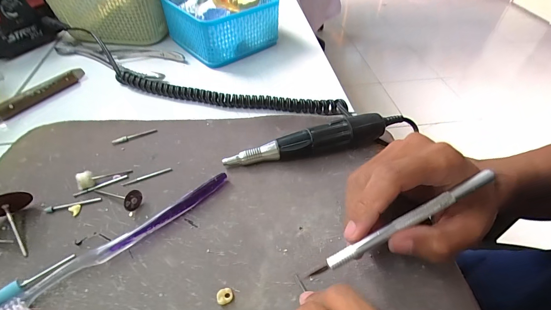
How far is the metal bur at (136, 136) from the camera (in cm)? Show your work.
Edge pixels: (111, 143), (156, 129)
Physical span ≈ 4.8 cm
Span in the image = sqrt((156 - 111)^2 + (143 - 129)^2) = 47 px
Focal length ≈ 280 px
Depth = focal length * physical span / span in the image = 280 * 4.8 / 47 = 28.6 cm
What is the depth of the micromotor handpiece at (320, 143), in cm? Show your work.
Edge pixels: (222, 159), (411, 119)
Physical span ≈ 18.6 cm
Span in the image = sqrt((411 - 222)^2 + (159 - 119)^2) = 193 px
Depth = focal length * physical span / span in the image = 280 * 18.6 / 193 = 27.0 cm
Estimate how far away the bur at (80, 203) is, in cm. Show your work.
Edge pixels: (44, 210), (102, 199)
Physical span ≈ 4.9 cm
Span in the image = sqrt((102 - 44)^2 + (210 - 199)^2) = 59 px
Depth = focal length * physical span / span in the image = 280 * 4.9 / 59 = 23.3 cm
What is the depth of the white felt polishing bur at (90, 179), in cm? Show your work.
Edge pixels: (77, 188), (133, 170)
Physical span ≈ 5.2 cm
Span in the image = sqrt((133 - 77)^2 + (188 - 170)^2) = 59 px
Depth = focal length * physical span / span in the image = 280 * 5.2 / 59 = 24.7 cm
